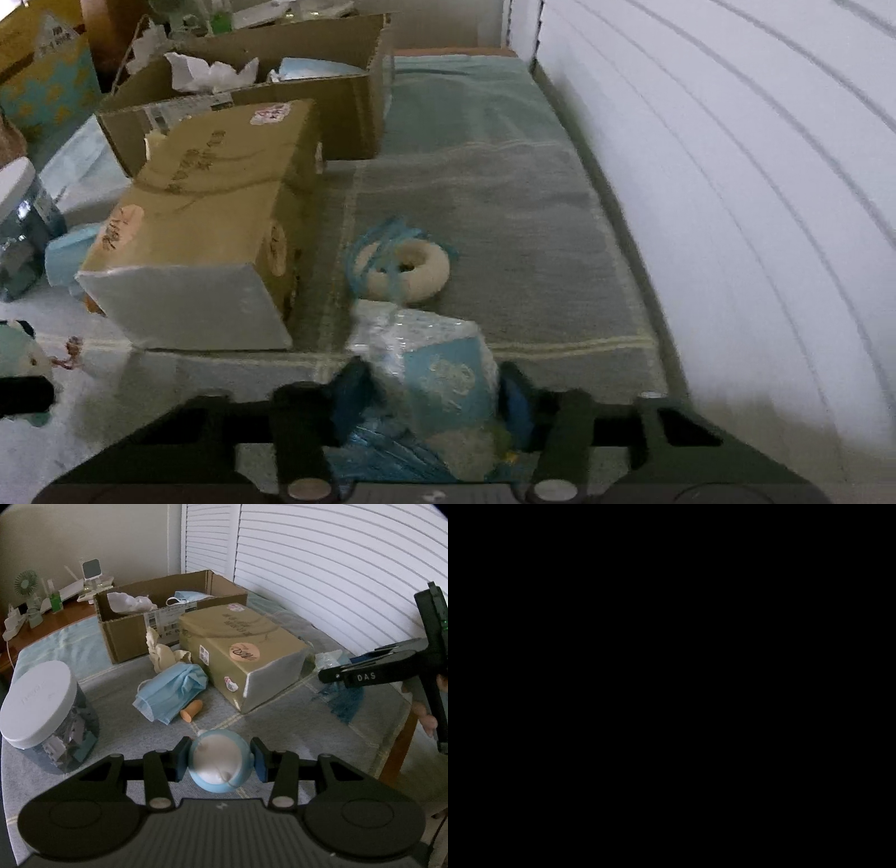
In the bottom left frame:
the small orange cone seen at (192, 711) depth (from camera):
20.6 cm.
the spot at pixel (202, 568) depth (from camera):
71.9 cm.
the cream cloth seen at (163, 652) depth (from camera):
23.9 cm.
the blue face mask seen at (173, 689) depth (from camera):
20.4 cm.
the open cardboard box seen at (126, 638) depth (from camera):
24.3 cm.
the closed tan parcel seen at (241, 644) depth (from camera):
20.1 cm.
